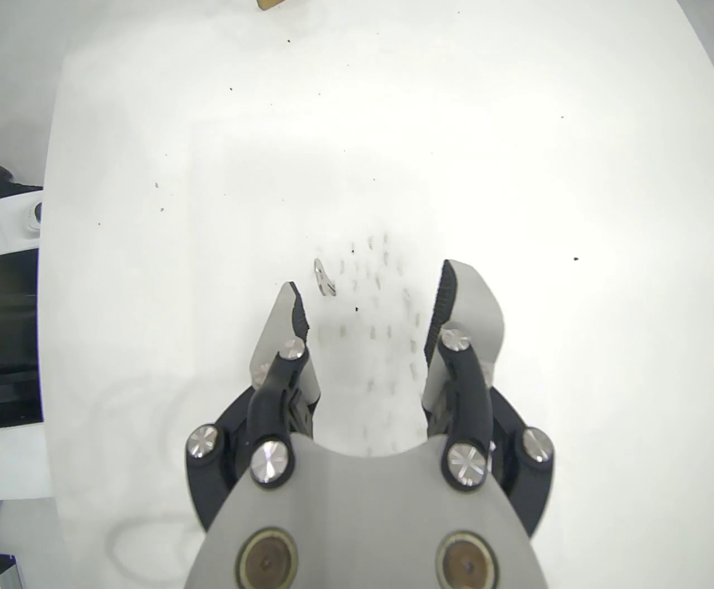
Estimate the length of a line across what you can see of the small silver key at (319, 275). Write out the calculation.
Physical span ≈ 2.2 cm
Endpoints: (313, 264), (332, 295)
Apparent span = √((332 − 313)² + (295 − 264)²) = 36 px
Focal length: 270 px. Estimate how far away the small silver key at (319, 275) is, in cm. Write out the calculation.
Distance from the camera = focal length × physical span / apparent span = 270 × 2.2 / 36 = 16.5 cm
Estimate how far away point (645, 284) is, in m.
0.171
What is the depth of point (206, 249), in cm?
15.9
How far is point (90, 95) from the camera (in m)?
0.175
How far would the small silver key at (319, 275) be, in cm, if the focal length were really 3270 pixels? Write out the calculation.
Distance from the camera = focal length × physical span / apparent span = 3270 × 2.2 / 36 = 199.8 cm
